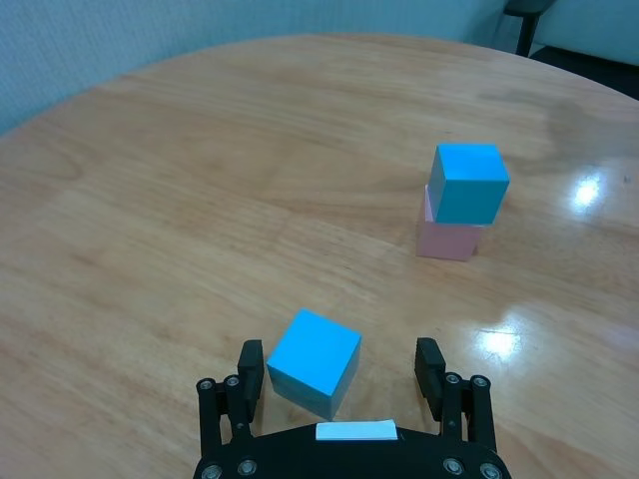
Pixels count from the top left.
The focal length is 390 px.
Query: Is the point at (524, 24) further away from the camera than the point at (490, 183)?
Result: Yes
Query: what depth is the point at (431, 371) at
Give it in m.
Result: 0.153m
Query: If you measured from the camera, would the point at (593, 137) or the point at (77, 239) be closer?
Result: The point at (77, 239)
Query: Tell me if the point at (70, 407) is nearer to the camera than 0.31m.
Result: Yes
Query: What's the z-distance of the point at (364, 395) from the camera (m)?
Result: 0.178m
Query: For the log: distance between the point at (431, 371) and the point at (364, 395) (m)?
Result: 0.039m
